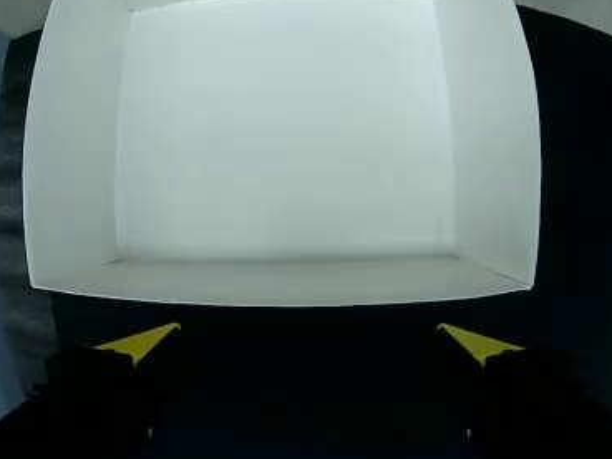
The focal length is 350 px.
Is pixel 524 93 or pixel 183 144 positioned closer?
pixel 524 93

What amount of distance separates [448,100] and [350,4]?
15.2 cm

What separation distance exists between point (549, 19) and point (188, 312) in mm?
589

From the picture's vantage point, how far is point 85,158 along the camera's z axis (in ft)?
0.940

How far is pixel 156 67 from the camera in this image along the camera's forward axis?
33.4 centimetres

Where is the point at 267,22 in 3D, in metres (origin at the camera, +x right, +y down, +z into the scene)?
(-0.042, -0.222, 0.328)

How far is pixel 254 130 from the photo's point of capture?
34.0cm

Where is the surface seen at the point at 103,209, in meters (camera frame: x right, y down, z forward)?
(-0.213, -0.017, 0.325)

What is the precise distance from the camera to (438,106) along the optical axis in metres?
0.335

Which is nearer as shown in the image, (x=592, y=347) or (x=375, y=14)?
(x=375, y=14)

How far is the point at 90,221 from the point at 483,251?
1.220 feet

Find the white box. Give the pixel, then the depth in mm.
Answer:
(82, 108), 272 mm

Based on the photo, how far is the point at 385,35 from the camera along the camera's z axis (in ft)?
1.077

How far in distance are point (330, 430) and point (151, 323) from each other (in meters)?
0.240

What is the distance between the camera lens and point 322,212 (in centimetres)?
34.6

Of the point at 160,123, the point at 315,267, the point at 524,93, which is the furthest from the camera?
the point at 160,123

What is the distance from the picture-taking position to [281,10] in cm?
32.7

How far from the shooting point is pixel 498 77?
23.2 centimetres
